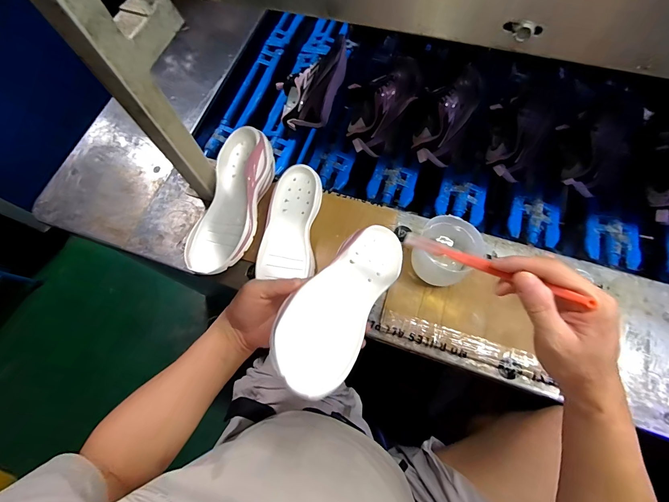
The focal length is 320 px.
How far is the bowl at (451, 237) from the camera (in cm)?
51.0
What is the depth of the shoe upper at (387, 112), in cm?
67.5
